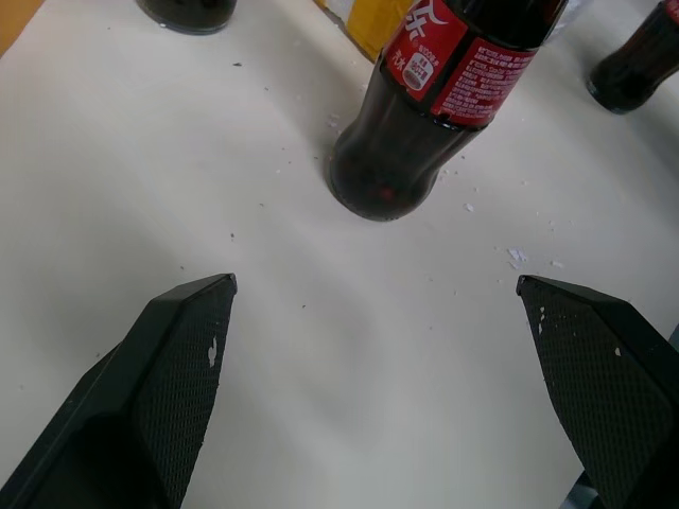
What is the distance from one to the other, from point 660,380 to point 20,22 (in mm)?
284

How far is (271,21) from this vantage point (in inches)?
10.69

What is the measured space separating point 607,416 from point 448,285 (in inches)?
6.20

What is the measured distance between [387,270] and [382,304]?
20 mm

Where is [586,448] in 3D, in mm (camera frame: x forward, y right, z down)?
(74, 44, 35)

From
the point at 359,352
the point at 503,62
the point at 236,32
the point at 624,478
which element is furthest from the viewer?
the point at 236,32

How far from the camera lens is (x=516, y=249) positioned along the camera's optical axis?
0.254m

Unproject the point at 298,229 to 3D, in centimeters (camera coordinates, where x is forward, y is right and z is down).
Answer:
(21.0, -2.0, -1.3)

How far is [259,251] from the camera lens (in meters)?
0.197

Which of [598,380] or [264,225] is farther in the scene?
[264,225]

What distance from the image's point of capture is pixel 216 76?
0.235 metres

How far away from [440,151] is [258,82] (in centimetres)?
12.4

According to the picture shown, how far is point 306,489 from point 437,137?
0.490 feet

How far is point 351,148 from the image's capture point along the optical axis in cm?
20.8

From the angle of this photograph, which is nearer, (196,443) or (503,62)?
(196,443)

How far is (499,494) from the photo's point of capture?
18.4cm

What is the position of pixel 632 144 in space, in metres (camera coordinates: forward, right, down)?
(0.363, 0.258, -0.098)

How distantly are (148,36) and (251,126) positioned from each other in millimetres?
79

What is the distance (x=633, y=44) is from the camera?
1.115 ft

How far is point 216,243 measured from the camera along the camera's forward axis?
0.192 m

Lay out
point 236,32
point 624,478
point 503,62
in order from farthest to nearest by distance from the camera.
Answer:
point 236,32 → point 503,62 → point 624,478

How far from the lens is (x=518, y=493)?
0.187m
